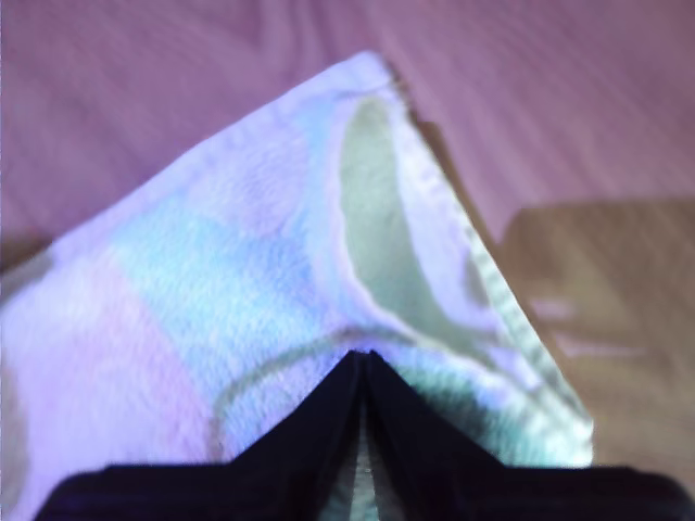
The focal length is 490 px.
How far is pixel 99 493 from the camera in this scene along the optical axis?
53mm

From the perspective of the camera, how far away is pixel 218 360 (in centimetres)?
13.8

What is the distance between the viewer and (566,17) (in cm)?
12.8

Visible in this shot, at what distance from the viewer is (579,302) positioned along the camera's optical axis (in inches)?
4.90

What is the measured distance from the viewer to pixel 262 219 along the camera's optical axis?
140 mm

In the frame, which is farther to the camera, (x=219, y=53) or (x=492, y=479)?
(x=219, y=53)

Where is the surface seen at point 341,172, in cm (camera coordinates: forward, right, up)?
(13.5, -0.4, 2.5)

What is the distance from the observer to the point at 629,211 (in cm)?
12.3

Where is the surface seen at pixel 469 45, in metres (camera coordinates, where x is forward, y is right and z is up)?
(0.133, 0.031, 0.059)

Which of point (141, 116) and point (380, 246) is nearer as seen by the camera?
point (380, 246)

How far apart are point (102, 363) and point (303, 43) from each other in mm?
110

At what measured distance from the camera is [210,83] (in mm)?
148

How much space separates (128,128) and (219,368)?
80 millimetres

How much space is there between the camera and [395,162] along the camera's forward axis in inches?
5.27

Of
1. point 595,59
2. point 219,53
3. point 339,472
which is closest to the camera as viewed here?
point 339,472

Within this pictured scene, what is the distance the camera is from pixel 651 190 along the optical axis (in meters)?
0.12

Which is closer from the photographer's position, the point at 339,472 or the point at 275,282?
the point at 339,472

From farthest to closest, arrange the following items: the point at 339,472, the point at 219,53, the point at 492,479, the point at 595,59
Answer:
1. the point at 219,53
2. the point at 595,59
3. the point at 339,472
4. the point at 492,479

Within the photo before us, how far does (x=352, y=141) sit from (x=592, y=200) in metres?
0.06

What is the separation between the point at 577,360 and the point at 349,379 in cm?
5.9

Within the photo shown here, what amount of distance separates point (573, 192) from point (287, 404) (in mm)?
93

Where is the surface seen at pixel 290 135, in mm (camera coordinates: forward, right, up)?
(140, -18, 37)

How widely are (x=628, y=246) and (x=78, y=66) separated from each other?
0.17m
